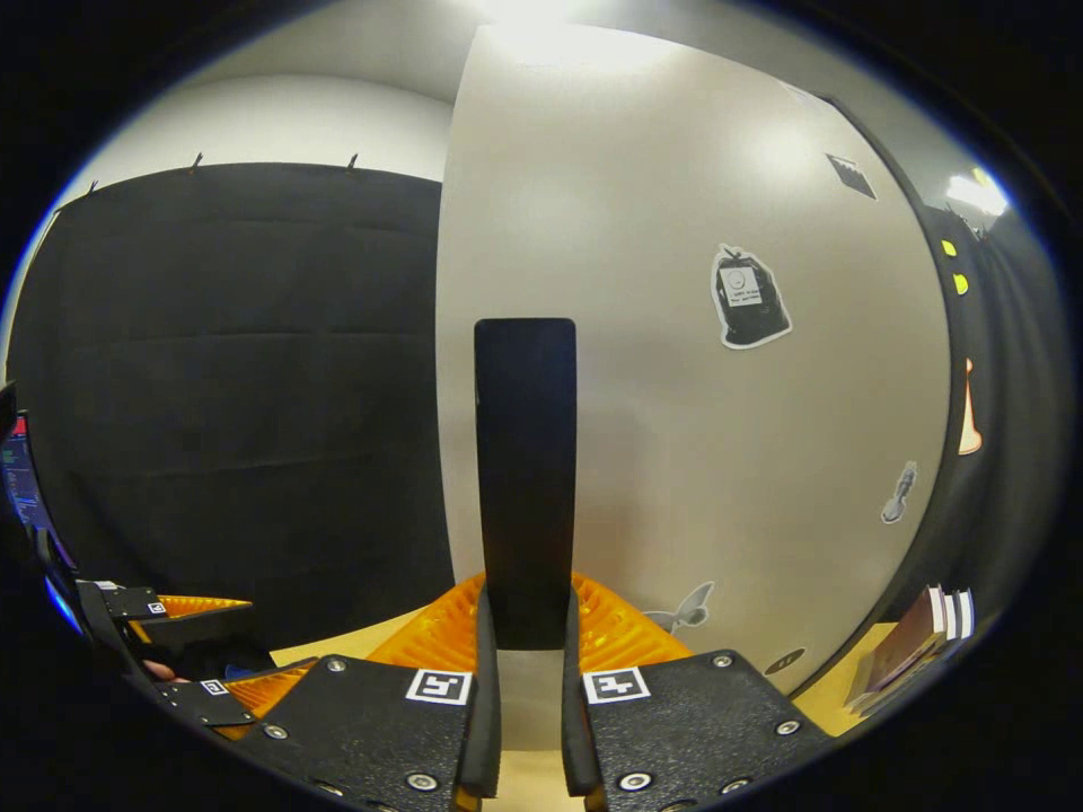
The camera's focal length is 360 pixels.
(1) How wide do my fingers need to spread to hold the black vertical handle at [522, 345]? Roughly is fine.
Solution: 3 cm
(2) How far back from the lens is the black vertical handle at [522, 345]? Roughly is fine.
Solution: 11 cm
